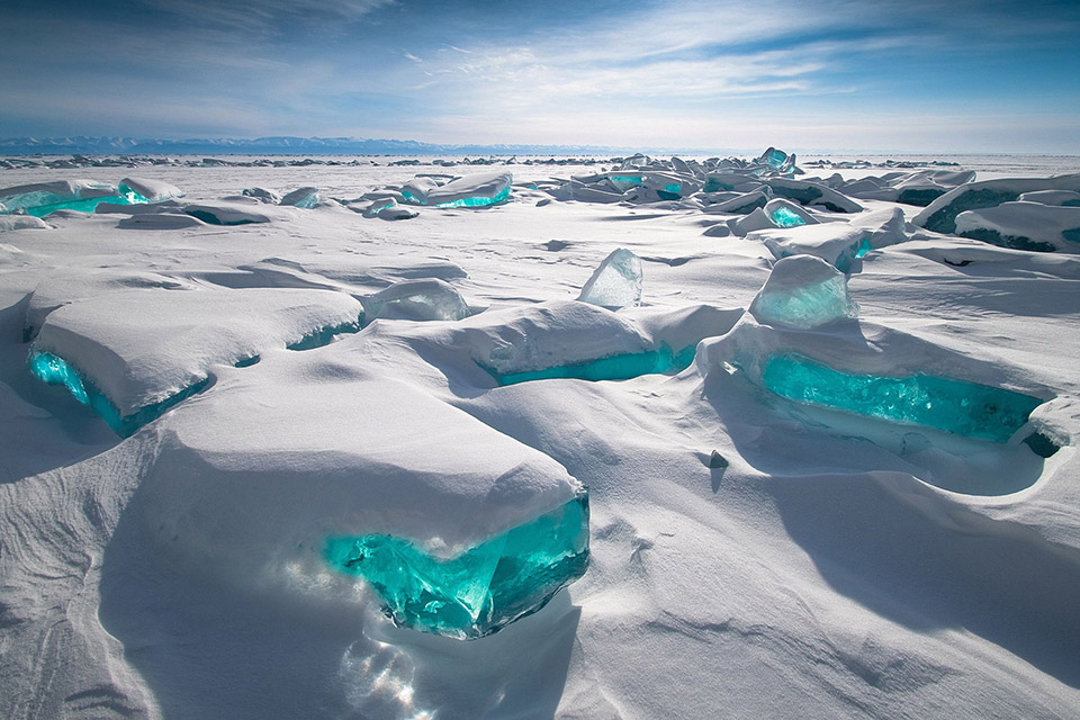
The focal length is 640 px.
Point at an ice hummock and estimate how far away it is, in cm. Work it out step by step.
Location: (170, 340)
Edge pixels: (30, 367), (359, 304)
Size in pixels = sqrt((359 - 30)^2 + (367 - 304)^2) = 335 px
Physical size ≈ 120.5 cm
Depth = focal length * physical size / size in pixels = 640 * 120.5 / 335 = 230.2 cm
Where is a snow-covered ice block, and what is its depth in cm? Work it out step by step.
Location: (366, 495)
Edge pixels: (160, 448), (585, 549)
Size in pixels = sqrt((585 - 160)^2 + (549 - 448)^2) = 437 px
Physical size ≈ 104.4 cm
Depth = focal length * physical size / size in pixels = 640 * 104.4 / 437 = 152.9 cm
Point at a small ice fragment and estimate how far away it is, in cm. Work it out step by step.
Location: (416, 302)
Edge pixels: (361, 302), (467, 303)
Size in pixels = sqrt((467 - 361)^2 + (303 - 302)^2) = 106 px
Physical size ≈ 51.0 cm
Depth = focal length * physical size / size in pixels = 640 * 51.0 / 106 = 307.9 cm
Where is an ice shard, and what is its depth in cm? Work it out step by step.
Location: (903, 398)
Edge pixels: (762, 374), (1027, 419)
Size in pixels = sqrt((1027 - 762)^2 + (419 - 374)^2) = 269 px
Physical size ≈ 95.2 cm
Depth = focal length * physical size / size in pixels = 640 * 95.2 / 269 = 226.5 cm
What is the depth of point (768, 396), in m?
2.403
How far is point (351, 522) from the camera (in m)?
1.478
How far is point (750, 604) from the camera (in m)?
1.525
